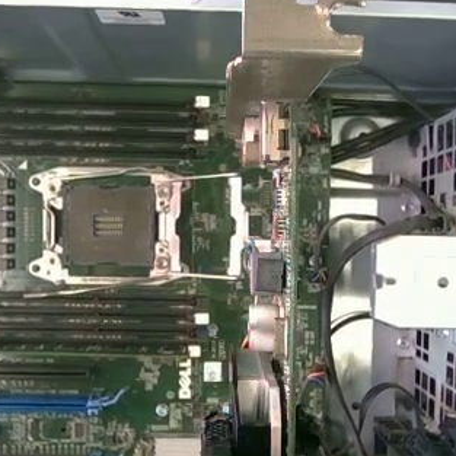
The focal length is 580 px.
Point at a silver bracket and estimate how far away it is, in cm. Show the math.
Pixel: (436, 281)
Edge pixels: (452, 328), (455, 236)
Size in pixels = sqrt((455 - 452)**2 + (328 - 236)**2) = 92 px
Physical size ~ 4.8 cm
Distance = focal length * physical size / size in pixels = 580 * 4.8 / 92 = 30.3 cm
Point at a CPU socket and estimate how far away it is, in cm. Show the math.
Pixel: (109, 219)
Edge pixels: (43, 225), (176, 227)
Size in pixels = sqrt((176 - 43)**2 + (227 - 225)**2) = 133 px
Physical size ~ 8.6 cm
Distance = focal length * physical size / size in pixels = 580 * 8.6 / 133 = 37.5 cm
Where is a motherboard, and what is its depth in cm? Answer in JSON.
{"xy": [86, 248], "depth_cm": 37.0}
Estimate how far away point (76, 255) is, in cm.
37.0
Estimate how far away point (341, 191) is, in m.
0.388
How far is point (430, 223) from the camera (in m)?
0.317
